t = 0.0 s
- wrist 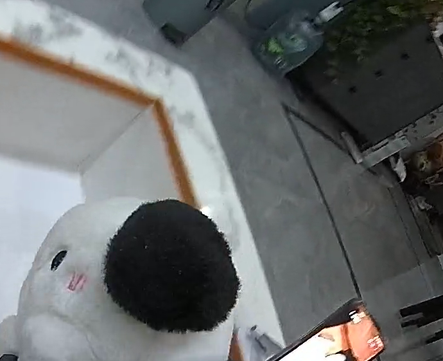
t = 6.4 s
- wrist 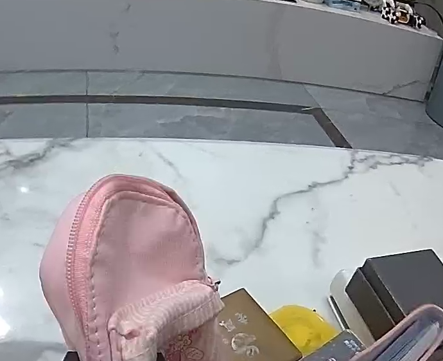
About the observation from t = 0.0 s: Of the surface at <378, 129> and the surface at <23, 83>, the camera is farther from the surface at <378, 129>.
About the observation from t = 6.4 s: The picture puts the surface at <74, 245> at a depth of 0.4 ft.
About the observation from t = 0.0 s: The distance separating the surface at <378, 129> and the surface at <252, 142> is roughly 5.9 ft.
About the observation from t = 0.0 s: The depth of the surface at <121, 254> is 0.4 ft.
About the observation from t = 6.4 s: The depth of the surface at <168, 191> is 0.6 ft.
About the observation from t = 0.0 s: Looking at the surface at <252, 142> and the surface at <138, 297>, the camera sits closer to the surface at <138, 297>.
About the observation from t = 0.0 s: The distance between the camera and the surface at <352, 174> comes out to 10.4 ft.
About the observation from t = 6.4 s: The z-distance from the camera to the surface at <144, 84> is 5.2 ft.
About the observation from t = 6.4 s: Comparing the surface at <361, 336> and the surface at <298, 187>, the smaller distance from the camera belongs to the surface at <361, 336>.
